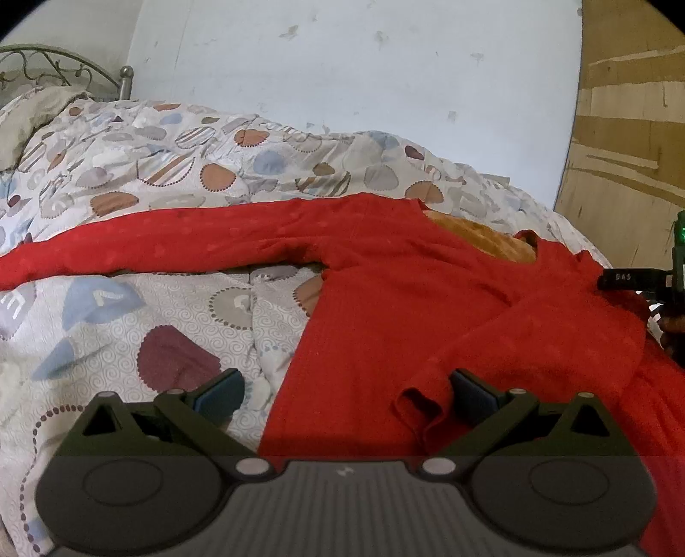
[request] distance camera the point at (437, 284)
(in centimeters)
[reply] About 21.2 cm
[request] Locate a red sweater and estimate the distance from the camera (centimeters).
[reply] (407, 309), 18.4 cm
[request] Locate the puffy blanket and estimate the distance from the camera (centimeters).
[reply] (150, 163), 37.3 cm
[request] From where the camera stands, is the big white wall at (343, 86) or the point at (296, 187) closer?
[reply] The point at (296, 187)
